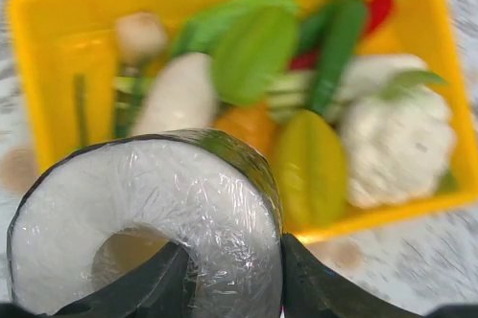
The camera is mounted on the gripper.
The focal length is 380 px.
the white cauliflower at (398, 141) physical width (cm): 9
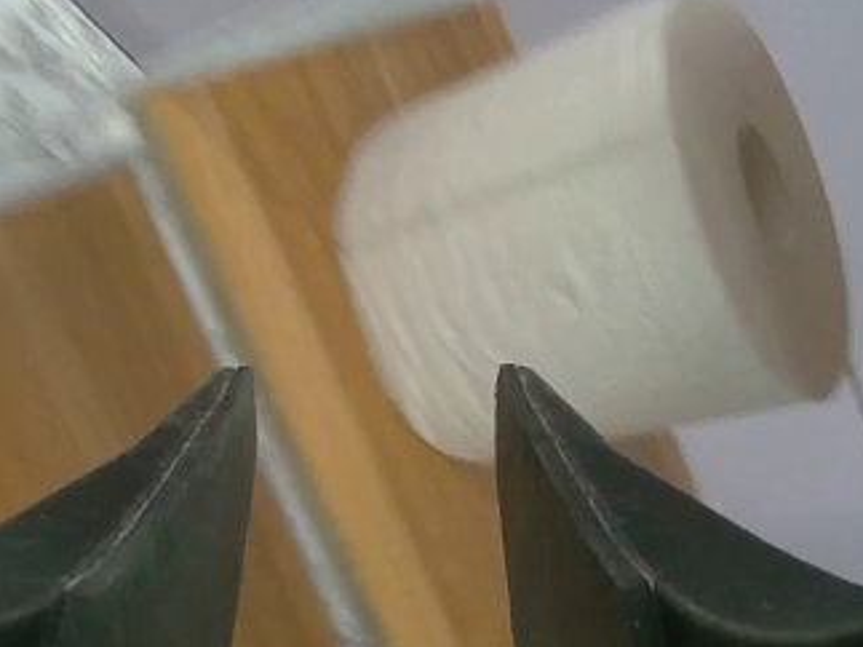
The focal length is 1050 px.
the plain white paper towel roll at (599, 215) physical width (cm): 14
